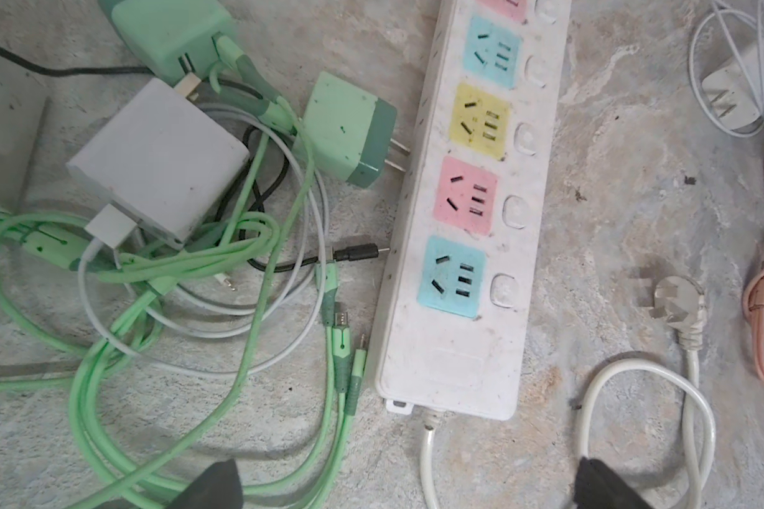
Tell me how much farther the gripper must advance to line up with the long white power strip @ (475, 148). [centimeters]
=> 16.6 centimeters
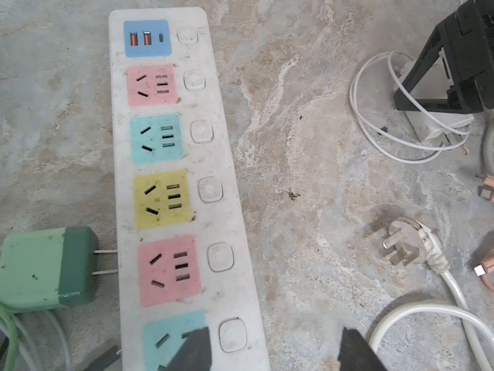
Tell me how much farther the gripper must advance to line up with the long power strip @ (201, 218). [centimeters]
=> 10.7 centimeters
